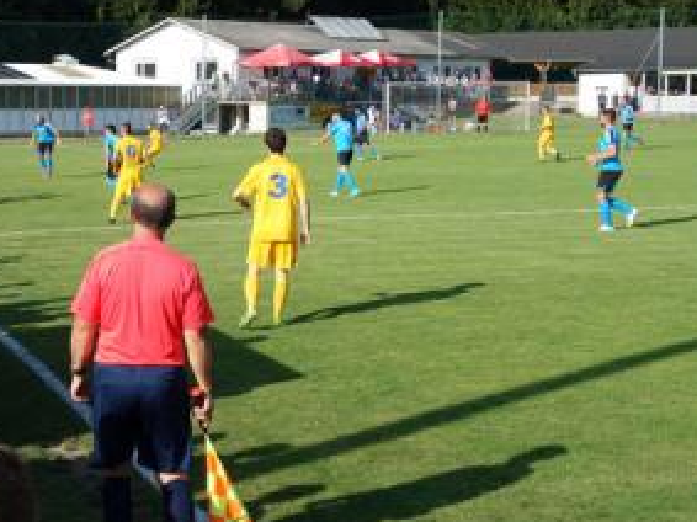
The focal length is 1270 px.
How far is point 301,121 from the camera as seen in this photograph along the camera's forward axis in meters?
58.6

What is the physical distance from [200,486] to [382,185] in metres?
20.8

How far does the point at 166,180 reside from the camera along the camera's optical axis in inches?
1160

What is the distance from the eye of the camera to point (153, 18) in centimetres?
7421

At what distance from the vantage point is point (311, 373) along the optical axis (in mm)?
10321

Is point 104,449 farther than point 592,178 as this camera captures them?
No

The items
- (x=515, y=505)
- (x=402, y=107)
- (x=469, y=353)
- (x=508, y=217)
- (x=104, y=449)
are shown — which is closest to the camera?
(x=104, y=449)

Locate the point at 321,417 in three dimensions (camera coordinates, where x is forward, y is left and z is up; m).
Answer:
(8.94, 0.19, -1.08)

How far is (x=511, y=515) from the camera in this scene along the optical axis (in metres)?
6.92

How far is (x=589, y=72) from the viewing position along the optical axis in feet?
242

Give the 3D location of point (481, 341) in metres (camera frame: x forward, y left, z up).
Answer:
(11.52, -1.17, -0.70)

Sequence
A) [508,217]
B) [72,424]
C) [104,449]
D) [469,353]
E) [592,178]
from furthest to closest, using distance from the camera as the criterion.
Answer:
[592,178]
[508,217]
[469,353]
[72,424]
[104,449]

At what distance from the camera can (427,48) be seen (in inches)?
3041

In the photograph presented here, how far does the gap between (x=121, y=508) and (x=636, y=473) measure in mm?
3215

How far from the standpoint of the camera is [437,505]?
7070mm

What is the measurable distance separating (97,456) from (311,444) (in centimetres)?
249

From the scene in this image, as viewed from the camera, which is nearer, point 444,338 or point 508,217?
point 444,338

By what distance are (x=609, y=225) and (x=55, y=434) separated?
12677 mm

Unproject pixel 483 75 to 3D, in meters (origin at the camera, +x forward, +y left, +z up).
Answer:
(78.33, -8.30, 11.44)

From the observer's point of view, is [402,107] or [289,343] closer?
[289,343]

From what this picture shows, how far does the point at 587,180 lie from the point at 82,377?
23.1 m

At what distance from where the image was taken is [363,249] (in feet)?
58.1

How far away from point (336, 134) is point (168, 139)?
2644 cm
